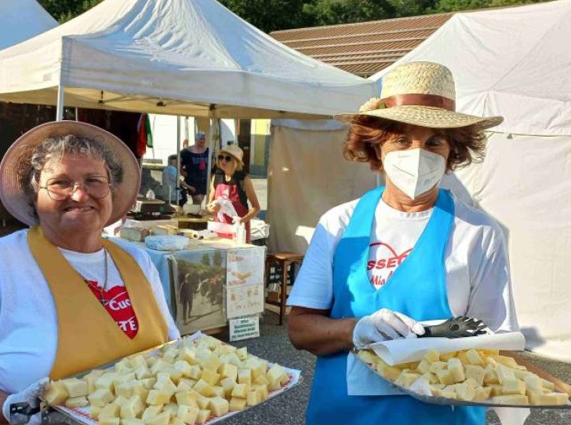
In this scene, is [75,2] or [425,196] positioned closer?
[425,196]

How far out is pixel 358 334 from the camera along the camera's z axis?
156 cm

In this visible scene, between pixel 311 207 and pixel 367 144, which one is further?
pixel 311 207

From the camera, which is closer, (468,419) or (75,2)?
(468,419)

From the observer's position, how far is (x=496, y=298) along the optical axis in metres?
1.70

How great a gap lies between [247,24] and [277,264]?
9.39ft

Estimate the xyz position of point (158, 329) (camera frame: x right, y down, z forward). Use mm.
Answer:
(-368, 340, 1738)

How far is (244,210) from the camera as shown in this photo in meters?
7.19

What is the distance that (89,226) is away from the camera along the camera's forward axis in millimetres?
1627

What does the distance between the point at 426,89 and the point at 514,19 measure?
6176 mm

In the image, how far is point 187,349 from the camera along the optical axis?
164 cm

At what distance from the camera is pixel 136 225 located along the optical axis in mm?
6248

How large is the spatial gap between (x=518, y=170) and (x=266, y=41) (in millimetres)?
3057

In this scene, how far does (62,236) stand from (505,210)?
537cm

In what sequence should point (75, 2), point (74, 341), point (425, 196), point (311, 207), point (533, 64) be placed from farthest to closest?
point (75, 2) → point (311, 207) → point (533, 64) → point (425, 196) → point (74, 341)

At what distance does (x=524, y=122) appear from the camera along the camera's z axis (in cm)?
585

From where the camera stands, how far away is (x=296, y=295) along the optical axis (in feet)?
5.94

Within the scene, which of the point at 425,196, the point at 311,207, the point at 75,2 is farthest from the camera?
the point at 75,2

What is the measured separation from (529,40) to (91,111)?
7935 mm

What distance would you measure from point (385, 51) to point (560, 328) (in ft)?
25.2

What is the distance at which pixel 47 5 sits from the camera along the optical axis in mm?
46096

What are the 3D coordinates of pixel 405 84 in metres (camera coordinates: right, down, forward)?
(0.36, -0.38, 1.82)

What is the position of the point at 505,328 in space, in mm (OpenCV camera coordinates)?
(618, 327, 1673)
